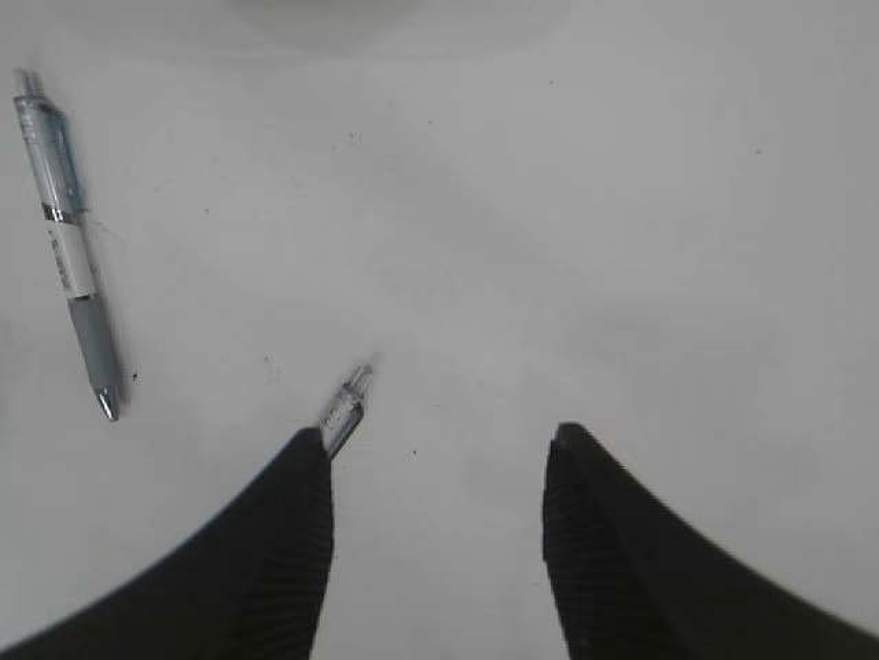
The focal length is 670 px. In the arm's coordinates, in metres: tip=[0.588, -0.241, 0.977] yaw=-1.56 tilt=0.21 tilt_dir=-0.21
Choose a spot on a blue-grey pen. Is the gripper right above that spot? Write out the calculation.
Blue-grey pen: pixel (44, 124)
Where the gripper would land: (409, 269)
Offset right in the image: about -0.147 m
Offset up in the image: about 0.062 m
Image right, in the arm's axes = (cos(yaw), sin(yaw)) = (cos(-1.56), sin(-1.56)) = (0.011, -1.000)
Image up, in the arm's axes = (-sin(yaw), cos(yaw)) = (1.000, 0.011)
Move = offset right * image right + offset up * image up = -0.147 * (0.011, -1.000) + 0.062 * (1.000, 0.011) = (0.060, 0.148) m
New position = tip + move = (0.588, -0.241) + (0.060, 0.148) = (0.648, -0.093) m
Length of the move = sqrt(0.060^2 + 0.148^2) = 0.160 m
Lined up (within 0.02 m)? 0.160 >= 0.02, so no
